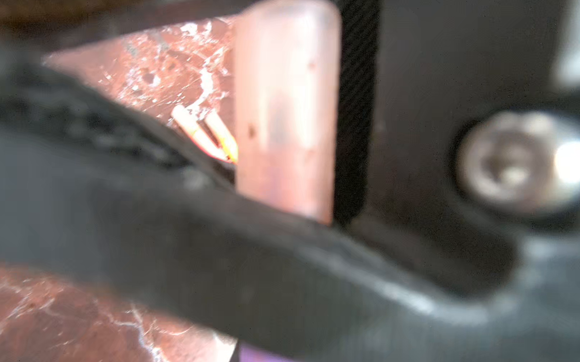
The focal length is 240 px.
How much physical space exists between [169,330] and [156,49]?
30.8 centimetres

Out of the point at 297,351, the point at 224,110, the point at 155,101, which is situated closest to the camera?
the point at 297,351

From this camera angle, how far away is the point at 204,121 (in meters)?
0.29

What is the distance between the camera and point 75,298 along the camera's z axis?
0.18 m

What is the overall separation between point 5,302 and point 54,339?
0.04 m

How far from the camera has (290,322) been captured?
2.4 centimetres

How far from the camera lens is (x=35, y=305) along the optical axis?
16.6cm

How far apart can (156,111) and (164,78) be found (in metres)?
0.05

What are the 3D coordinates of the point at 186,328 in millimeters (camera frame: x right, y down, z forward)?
(-87, 115, 197)

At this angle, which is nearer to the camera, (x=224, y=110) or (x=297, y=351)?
(x=297, y=351)

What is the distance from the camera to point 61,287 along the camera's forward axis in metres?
0.18

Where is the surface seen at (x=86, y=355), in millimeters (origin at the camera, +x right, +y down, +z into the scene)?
(-146, 118, 166)

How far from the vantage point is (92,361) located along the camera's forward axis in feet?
0.55

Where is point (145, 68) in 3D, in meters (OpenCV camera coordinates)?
(-0.177, -0.129, 0.292)

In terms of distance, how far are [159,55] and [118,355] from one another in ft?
1.01

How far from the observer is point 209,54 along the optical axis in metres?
0.34

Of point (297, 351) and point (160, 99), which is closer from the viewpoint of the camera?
point (297, 351)

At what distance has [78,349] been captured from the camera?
0.17m

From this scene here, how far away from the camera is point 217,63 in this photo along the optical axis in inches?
13.51

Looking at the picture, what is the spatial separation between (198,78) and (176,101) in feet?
0.17

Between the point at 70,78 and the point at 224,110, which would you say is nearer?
the point at 70,78

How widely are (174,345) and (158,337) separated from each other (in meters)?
0.01

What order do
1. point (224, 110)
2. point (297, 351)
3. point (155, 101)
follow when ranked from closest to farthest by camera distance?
point (297, 351) < point (155, 101) < point (224, 110)
